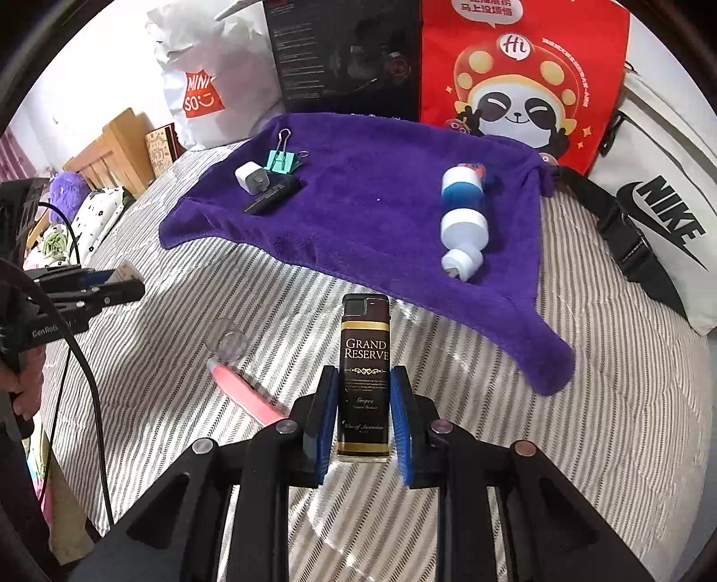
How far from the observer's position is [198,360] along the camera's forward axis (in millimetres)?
180

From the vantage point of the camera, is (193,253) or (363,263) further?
(193,253)

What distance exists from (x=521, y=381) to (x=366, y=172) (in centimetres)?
24.2

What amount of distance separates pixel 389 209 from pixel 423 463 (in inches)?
8.28

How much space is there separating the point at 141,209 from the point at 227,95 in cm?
22.5

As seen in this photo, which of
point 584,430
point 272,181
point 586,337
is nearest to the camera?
point 584,430

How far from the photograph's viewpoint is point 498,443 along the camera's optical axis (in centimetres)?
13.6

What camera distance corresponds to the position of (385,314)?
0.132 meters

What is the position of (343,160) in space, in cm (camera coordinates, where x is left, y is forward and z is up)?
(2.3, 28.3, 16.4)

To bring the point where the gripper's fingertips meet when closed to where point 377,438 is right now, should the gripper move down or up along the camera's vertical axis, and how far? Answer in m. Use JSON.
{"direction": "down", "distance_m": 0.020}

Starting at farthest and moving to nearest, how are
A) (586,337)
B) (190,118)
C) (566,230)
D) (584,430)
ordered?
(190,118) → (566,230) → (586,337) → (584,430)

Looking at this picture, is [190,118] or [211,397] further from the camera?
[190,118]

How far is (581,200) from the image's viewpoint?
0.235 meters

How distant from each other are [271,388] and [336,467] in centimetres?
6.6

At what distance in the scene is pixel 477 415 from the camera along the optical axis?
147mm

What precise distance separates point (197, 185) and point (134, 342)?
18.0cm

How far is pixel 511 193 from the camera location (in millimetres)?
234

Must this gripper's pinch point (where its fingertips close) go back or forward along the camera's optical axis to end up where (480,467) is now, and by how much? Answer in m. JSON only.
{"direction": "back", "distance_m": 0.071}

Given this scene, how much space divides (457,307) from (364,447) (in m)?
0.097

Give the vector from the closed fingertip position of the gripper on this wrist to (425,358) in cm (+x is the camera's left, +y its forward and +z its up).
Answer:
(-3.8, 4.0, 0.2)

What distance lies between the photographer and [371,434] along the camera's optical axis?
106 mm

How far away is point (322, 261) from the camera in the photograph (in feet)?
0.637

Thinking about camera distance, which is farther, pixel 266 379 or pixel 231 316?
pixel 231 316

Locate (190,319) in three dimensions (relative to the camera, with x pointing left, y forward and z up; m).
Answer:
(0.147, 0.200, -0.013)

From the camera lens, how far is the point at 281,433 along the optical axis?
0.074 metres

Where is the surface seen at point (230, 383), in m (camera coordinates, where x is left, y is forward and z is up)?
(0.087, 0.159, -0.052)

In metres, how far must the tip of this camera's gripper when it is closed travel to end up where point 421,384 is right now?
0.049
